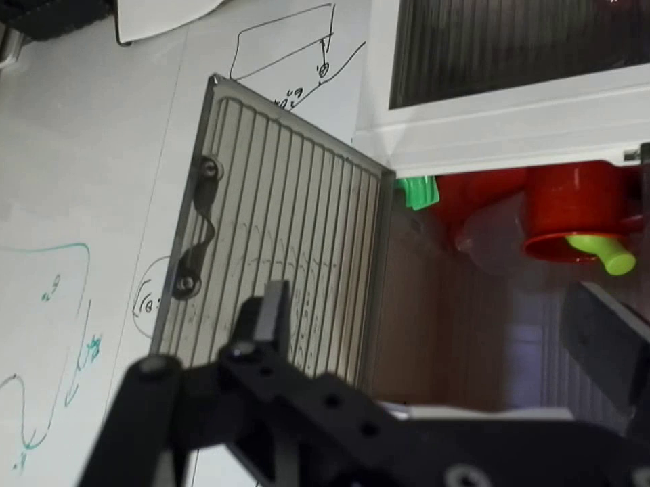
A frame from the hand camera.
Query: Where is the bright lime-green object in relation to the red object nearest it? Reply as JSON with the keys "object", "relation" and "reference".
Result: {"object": "lime-green object", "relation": "next to", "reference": "red object"}
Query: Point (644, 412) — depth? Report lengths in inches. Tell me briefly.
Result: Around 3.5 inches.
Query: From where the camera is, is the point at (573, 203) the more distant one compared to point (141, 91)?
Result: No.
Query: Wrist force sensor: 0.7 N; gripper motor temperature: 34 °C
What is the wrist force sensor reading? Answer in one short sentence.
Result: The wrist force sensor reads 0.7 N.
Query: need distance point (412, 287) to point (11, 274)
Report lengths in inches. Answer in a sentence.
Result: I'd say 50.7 inches.
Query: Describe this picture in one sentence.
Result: A black gripper is in front of a white cabinet with an open ribbed door, with colourful plastic items inside and a white surface with marker drawings behind it.
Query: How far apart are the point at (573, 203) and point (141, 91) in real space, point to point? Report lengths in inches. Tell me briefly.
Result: ~45.4 inches
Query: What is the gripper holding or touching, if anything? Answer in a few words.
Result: Nothing that can be seen.
